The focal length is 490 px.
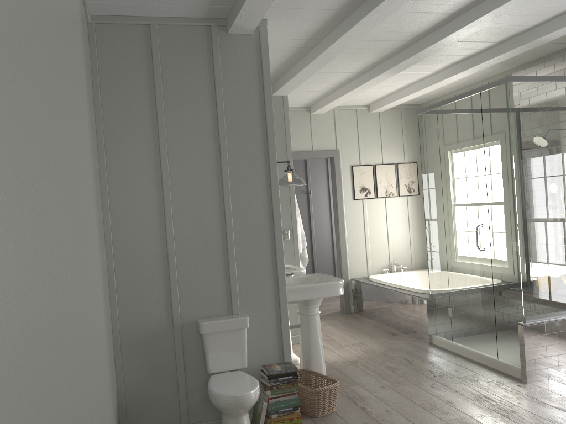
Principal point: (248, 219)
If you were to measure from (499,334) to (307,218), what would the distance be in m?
4.04

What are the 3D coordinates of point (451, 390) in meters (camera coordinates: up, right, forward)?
(-1.30, 1.54, 3.72)

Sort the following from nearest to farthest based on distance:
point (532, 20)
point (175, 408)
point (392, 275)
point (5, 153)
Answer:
point (5, 153)
point (175, 408)
point (532, 20)
point (392, 275)

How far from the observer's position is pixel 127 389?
3141 millimetres

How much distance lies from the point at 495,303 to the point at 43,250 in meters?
4.10

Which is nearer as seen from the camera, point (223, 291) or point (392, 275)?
point (223, 291)

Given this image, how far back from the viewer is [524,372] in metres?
3.75

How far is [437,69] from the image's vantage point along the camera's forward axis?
5.03 metres

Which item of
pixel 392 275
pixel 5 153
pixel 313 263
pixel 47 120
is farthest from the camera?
pixel 313 263

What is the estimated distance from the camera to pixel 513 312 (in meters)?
3.88

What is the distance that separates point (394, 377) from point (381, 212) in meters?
3.02

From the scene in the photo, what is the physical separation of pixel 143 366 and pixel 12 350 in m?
2.76

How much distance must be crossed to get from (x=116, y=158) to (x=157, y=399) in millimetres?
1589

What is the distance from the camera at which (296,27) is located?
355 cm

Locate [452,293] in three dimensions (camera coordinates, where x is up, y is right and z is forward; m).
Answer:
(-0.70, 1.92, 4.60)

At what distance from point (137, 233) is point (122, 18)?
1.38 meters

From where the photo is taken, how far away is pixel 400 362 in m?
4.44

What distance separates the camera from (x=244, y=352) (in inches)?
127

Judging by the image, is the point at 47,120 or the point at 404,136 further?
the point at 404,136

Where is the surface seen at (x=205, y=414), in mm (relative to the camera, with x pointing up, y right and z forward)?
(-1303, -288, 3265)

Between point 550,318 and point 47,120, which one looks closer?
point 47,120

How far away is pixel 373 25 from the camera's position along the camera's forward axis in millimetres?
3357

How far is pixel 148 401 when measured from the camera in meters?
3.17
